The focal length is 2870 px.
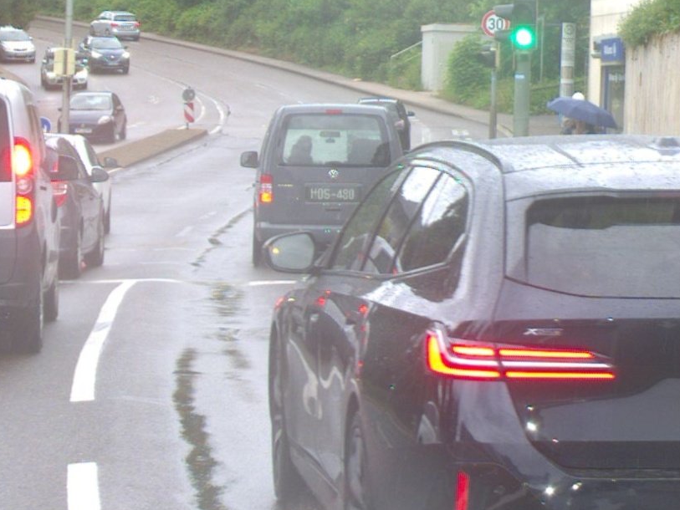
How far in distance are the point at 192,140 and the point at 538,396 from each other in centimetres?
7187

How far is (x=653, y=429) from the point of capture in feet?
24.5

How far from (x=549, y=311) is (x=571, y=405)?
25cm

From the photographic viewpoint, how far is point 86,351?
18.6 meters

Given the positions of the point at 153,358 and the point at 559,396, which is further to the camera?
the point at 153,358

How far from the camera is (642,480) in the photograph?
7.38 m

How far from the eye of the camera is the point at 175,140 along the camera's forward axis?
7892 cm

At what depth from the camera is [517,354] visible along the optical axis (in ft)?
24.0

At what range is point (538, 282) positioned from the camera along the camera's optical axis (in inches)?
290

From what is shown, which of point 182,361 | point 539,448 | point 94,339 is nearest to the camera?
point 539,448

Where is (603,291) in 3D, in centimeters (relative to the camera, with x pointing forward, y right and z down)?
(733, 67, 9)

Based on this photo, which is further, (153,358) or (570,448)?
(153,358)

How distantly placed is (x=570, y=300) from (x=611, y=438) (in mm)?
375

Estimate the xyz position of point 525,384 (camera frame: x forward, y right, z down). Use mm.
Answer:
(7417, 480, 331)

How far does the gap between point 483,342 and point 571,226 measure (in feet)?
1.23

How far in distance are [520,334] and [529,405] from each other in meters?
0.23

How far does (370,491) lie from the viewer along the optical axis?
7.51 meters

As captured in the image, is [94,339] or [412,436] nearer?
[412,436]

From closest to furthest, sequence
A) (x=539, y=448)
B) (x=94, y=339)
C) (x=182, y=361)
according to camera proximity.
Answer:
(x=539, y=448), (x=182, y=361), (x=94, y=339)

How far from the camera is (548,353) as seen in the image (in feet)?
24.4

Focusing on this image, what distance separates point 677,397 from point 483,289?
58cm

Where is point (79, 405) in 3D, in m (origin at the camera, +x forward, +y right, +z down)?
(15.63, -1.42, 0.82)

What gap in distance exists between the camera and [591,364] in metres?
7.38
